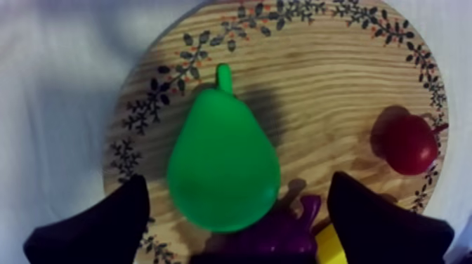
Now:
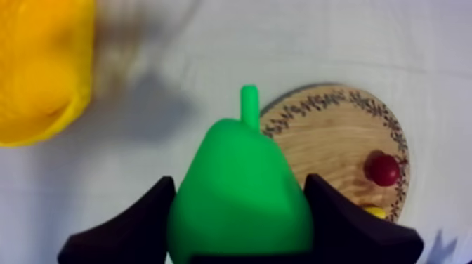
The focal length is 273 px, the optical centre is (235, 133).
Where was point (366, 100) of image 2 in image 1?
[372, 11]
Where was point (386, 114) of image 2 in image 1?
[411, 39]
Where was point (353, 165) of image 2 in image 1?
[351, 135]
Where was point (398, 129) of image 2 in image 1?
[432, 67]
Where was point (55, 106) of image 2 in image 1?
out of view
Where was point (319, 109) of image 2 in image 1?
[268, 31]
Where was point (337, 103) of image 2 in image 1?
[308, 18]
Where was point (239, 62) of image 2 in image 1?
out of view
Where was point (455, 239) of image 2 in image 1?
out of view
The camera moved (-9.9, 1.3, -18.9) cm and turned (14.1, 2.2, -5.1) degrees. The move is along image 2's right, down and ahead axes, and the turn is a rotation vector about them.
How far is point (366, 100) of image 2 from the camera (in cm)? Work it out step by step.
Same point in image 1: (372, 11)
Lens distortion: too large to triangulate
Depth ≈ 38.1 cm
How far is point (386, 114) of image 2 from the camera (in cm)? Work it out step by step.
Same point in image 1: (411, 39)
Lens distortion: too large to triangulate
Depth ≈ 39.1 cm
